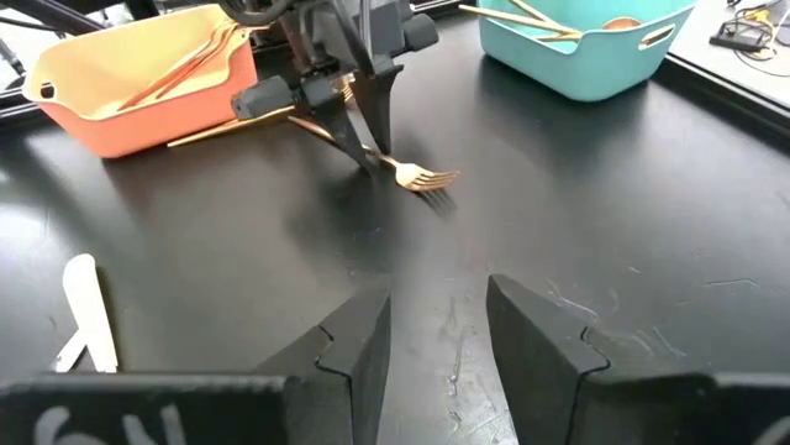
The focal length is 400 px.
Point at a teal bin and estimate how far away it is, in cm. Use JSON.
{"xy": [590, 68], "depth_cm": 38.1}
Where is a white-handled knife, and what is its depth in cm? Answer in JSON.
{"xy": [80, 279], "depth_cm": 29.4}
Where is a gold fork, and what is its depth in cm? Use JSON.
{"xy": [415, 178], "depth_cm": 35.4}
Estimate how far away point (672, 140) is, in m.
0.366
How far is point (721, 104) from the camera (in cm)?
39.1
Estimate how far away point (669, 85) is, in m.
0.426
